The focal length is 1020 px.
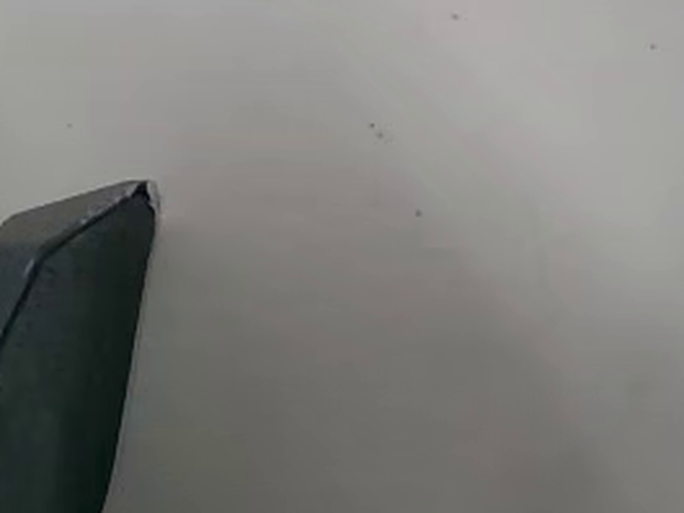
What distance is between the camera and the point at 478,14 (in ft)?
0.393

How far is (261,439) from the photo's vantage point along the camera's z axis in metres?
0.100

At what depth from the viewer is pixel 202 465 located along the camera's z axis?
0.099 m

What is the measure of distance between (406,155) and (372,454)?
33mm

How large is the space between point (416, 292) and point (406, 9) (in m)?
0.037

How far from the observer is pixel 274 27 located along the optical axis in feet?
0.394

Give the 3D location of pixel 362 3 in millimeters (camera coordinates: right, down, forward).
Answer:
(3, -31, 122)

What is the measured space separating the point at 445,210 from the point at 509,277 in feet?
0.033

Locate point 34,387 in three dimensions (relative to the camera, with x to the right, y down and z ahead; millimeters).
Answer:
(-21, 9, 74)

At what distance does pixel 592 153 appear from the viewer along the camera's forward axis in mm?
111

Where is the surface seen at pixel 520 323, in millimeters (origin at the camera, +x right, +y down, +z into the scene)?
(18, 7, 104)

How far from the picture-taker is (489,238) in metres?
0.108

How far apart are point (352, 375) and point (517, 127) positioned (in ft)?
0.110

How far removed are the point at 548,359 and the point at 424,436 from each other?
15 mm

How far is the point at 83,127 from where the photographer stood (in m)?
0.112

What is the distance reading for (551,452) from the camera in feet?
0.322

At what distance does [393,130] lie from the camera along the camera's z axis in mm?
113

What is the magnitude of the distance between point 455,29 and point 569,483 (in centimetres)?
5.4
